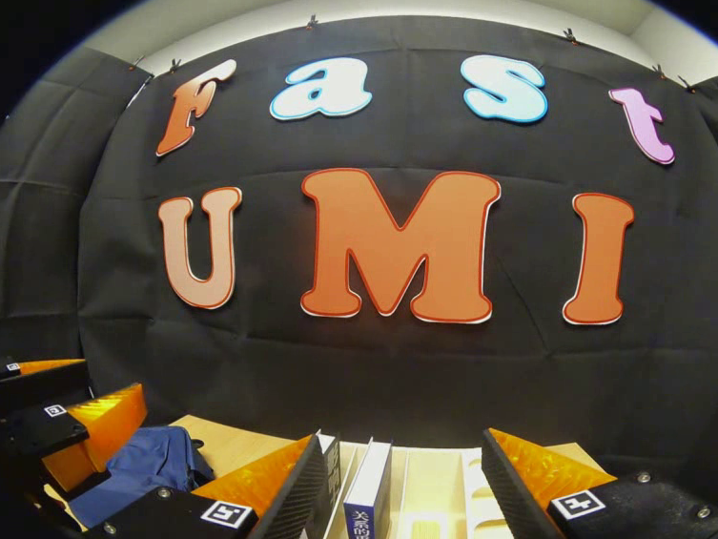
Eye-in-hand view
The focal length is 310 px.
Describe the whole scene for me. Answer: A wide-angle camera looks past orange-tipped gripper fingers at a black cloth backdrop decorated with large colourful letters. Below it is a wooden surface with a dark blue fabric item on the left and a pale, divided holder with books in the middle. Another gripper with orange fingers reaches in from the left.
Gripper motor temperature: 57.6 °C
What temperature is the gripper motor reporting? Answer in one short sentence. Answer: The gripper motor is reporting 57.6 °C.
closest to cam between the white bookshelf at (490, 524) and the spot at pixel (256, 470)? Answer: The spot at pixel (256, 470).
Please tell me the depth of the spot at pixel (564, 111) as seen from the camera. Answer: Approx. 470 mm.
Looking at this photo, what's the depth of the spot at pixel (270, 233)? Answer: Approx. 603 mm.
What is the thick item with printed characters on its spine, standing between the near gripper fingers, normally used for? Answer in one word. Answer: Reading
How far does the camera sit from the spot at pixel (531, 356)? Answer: Approx. 521 mm.
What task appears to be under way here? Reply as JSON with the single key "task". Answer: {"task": "handling books in a pale divided holder, possibly to move them to or from the blue fabric item"}
